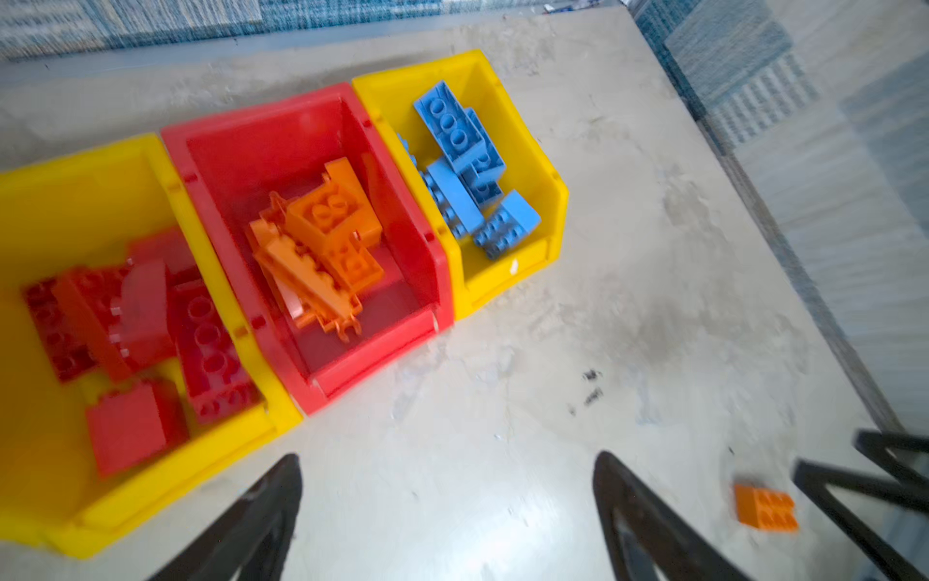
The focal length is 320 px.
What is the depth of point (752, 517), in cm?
30.7
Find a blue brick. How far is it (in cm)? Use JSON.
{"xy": [459, 210], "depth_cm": 27.5}
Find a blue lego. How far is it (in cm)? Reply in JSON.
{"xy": [514, 221], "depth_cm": 25.5}
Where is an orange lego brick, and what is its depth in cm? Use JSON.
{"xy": [762, 507], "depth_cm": 30.8}
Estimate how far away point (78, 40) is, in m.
0.27
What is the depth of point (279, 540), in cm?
7.4
